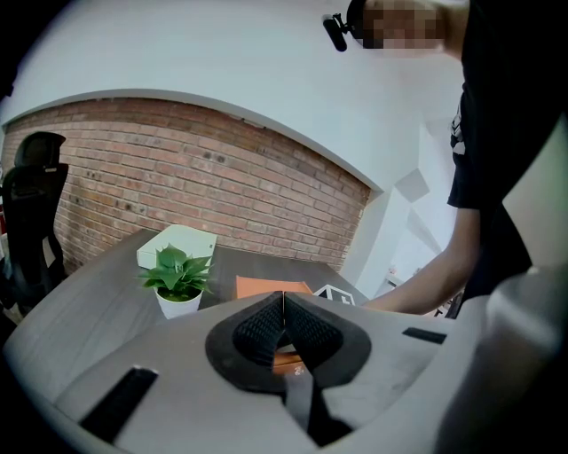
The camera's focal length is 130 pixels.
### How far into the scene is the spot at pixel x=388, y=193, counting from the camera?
The camera is 845 millimetres from the spot at pixel x=388, y=193.

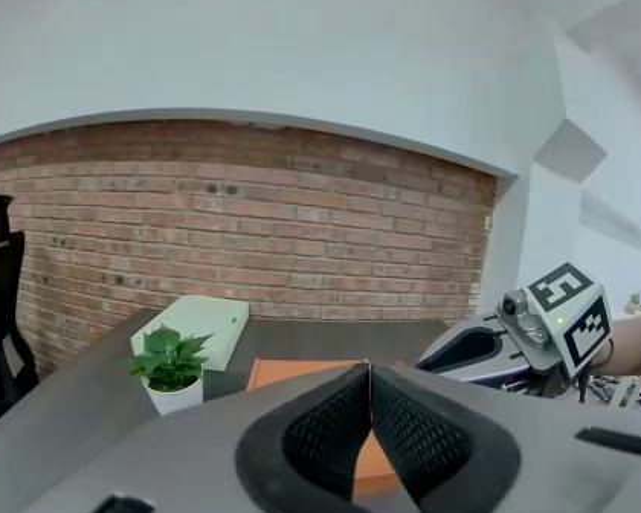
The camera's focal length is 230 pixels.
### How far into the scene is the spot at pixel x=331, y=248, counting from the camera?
The camera is 844 millimetres from the spot at pixel x=331, y=248.

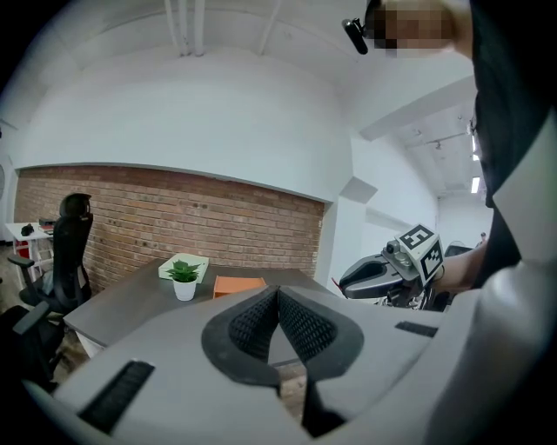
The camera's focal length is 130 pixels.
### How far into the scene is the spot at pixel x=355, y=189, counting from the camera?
The camera is 1101 millimetres from the spot at pixel x=355, y=189.

